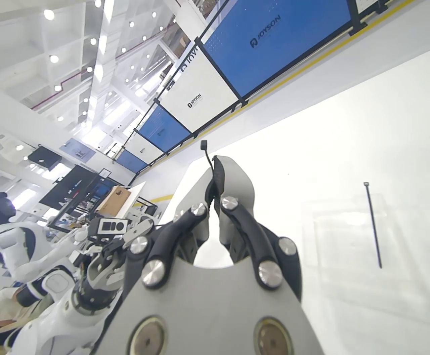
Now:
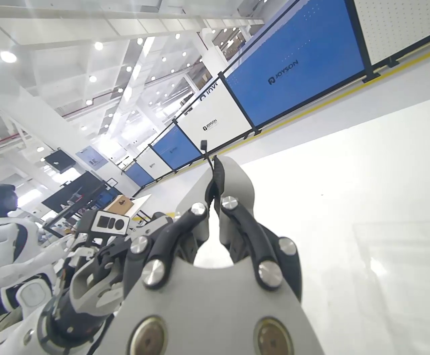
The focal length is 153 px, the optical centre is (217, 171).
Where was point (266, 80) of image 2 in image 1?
[248, 43]
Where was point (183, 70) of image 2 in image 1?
[157, 36]
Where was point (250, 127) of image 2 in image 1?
[236, 98]
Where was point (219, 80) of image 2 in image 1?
[197, 47]
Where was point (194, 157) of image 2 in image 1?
[184, 137]
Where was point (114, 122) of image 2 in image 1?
[92, 107]
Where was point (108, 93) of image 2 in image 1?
[77, 75]
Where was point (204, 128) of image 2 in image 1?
[189, 105]
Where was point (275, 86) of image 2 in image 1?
[258, 49]
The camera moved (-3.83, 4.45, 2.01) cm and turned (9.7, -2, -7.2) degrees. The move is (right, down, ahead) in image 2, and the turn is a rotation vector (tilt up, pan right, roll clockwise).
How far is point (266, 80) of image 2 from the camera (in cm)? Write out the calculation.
Match in image 1: (248, 43)
Lens distortion: small
With the camera's turn undone = (248, 43) rotated by (-9.7, 2, 7.2) degrees = (263, 85)
Disparity in y = 85 - 80 = 5 px, too small to triangulate
Depth by eye ≈ 201.7 cm
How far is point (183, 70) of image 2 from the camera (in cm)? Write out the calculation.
Match in image 1: (157, 36)
Lens distortion: small
With the camera's turn undone = (157, 36) rotated by (-9.7, 2, 7.2) degrees = (183, 72)
Disparity in y = 72 - 70 = 2 px, too small to triangulate
Depth by eye ≈ 618.3 cm
